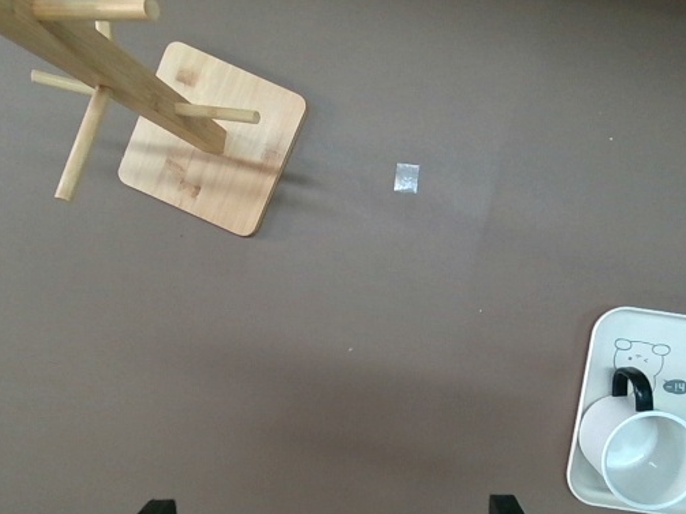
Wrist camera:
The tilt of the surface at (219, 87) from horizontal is 1°.
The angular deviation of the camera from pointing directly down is 5°.
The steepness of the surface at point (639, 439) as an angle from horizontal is 4°.
